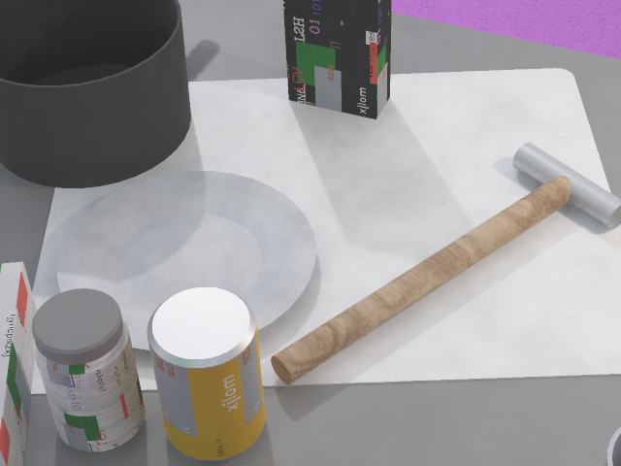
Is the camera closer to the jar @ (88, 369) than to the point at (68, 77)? Yes.
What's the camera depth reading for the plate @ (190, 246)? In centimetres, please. 98.6
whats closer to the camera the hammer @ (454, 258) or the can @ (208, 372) can
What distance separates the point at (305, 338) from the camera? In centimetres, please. 87.8
